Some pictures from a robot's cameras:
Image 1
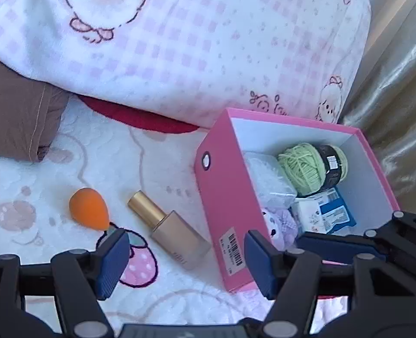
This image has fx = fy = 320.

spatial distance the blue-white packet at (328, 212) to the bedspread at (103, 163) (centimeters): 35.2
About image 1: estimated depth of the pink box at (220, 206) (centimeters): 39.1
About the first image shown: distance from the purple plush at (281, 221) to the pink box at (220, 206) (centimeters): 9.3
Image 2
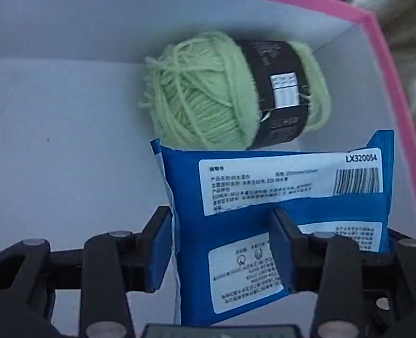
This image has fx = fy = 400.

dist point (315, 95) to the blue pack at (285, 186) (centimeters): 11.5
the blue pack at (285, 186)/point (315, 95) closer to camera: blue pack at (285, 186)
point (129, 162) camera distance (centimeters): 25.0
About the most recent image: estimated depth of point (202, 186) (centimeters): 14.5
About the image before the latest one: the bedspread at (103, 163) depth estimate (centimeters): 39.0
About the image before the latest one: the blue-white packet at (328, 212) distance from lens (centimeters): 49.6
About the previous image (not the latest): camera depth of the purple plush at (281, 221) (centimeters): 42.5
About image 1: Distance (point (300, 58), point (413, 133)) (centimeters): 37.6
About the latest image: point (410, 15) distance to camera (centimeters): 48.8
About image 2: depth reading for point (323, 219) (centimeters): 16.2
